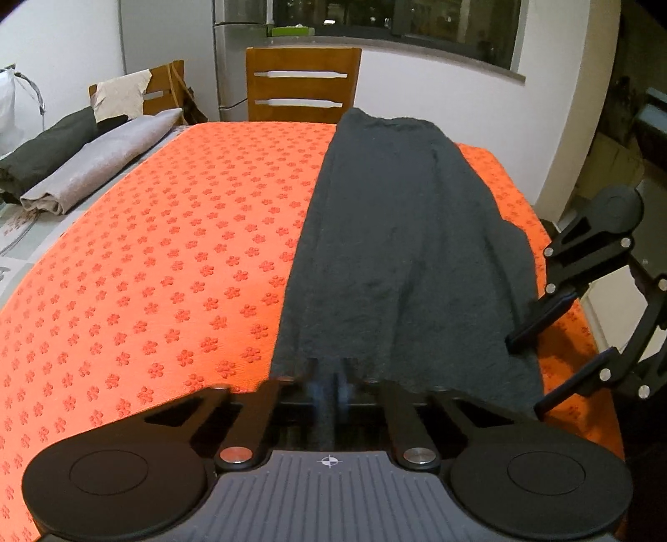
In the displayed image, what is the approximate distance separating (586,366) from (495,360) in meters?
0.06

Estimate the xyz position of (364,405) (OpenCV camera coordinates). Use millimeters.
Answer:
(12, 39, 102)

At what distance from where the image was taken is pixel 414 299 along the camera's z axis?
20.2 centimetres

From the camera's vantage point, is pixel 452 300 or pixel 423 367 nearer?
pixel 423 367

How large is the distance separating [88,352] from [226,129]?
16.92 inches

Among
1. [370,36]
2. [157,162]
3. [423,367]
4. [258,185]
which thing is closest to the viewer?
[423,367]

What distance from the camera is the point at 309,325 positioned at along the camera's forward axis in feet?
0.62

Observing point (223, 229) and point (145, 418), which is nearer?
point (145, 418)

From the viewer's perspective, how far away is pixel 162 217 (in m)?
0.28

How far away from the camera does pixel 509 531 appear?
3.4cm

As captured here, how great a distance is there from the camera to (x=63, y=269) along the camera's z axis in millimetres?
222

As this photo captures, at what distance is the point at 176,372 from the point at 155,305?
0.06m

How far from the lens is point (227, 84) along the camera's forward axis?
1.00m

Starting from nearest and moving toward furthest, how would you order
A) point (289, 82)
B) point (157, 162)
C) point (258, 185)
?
point (258, 185) → point (157, 162) → point (289, 82)

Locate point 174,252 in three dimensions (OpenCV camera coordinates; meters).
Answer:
(-0.134, -0.034, 0.244)

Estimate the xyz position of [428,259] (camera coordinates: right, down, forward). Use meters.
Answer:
(0.074, -0.024, 0.227)

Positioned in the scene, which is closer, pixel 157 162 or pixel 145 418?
pixel 145 418

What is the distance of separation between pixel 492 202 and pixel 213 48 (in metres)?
1.19

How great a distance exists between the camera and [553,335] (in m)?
0.20

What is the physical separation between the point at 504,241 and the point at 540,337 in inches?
3.58

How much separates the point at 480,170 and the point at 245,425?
45.4cm

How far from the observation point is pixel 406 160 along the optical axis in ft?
1.13

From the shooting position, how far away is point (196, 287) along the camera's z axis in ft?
0.71
